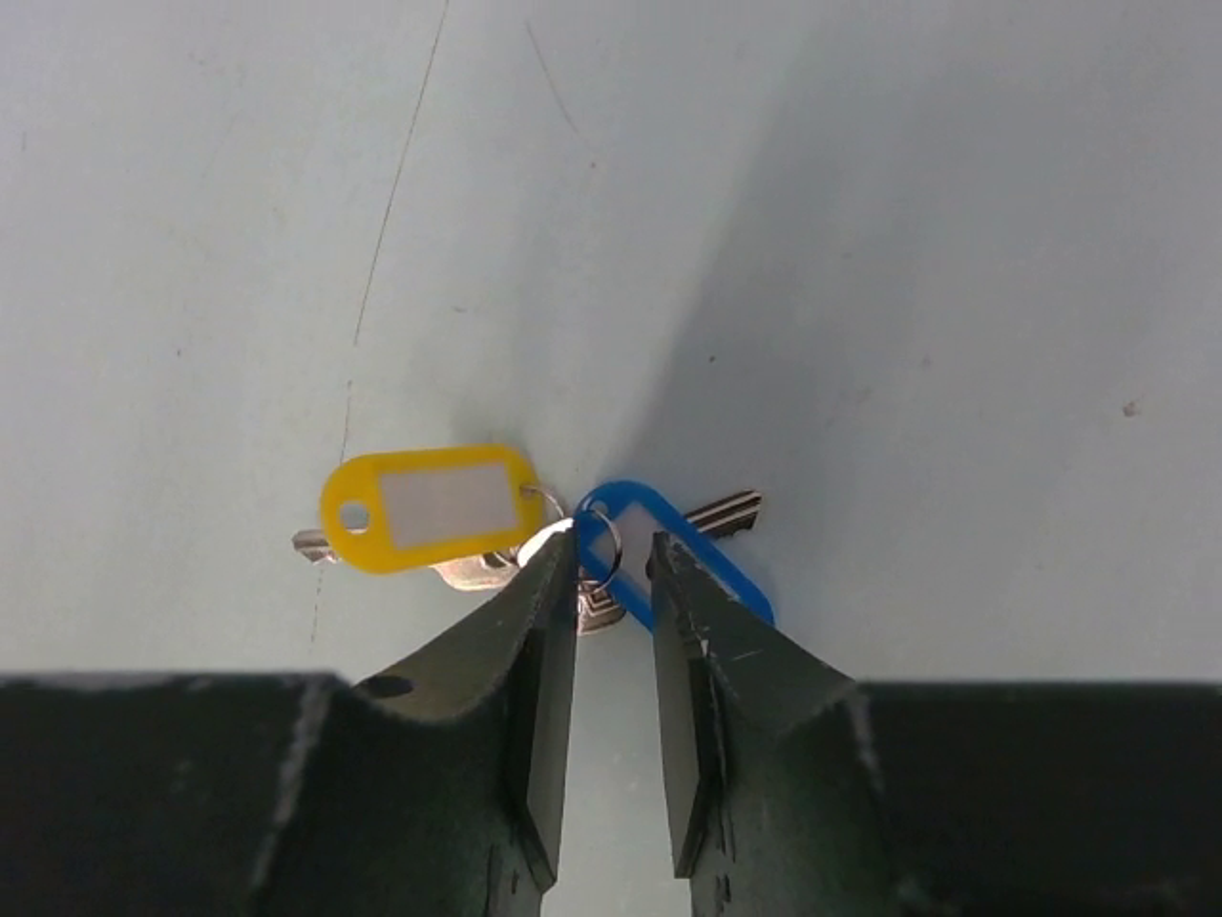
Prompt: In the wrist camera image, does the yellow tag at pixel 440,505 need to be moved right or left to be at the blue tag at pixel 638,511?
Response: Right

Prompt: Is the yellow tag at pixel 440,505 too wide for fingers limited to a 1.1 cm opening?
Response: Yep

